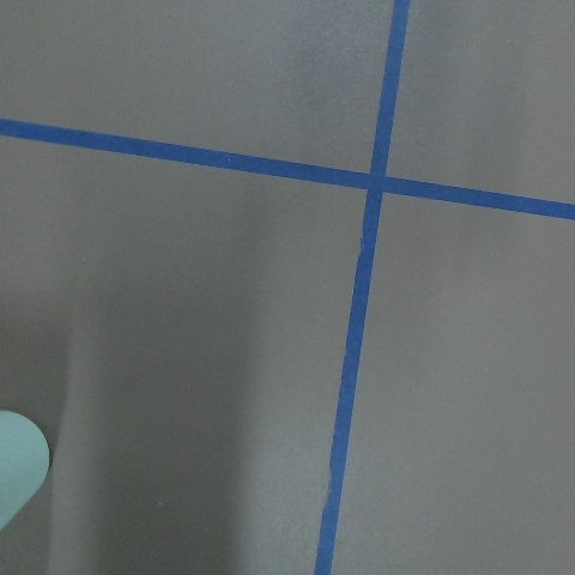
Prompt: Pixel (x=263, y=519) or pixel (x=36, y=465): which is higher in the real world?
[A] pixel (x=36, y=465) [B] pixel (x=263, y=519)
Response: A

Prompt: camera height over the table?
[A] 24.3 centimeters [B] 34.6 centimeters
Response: B

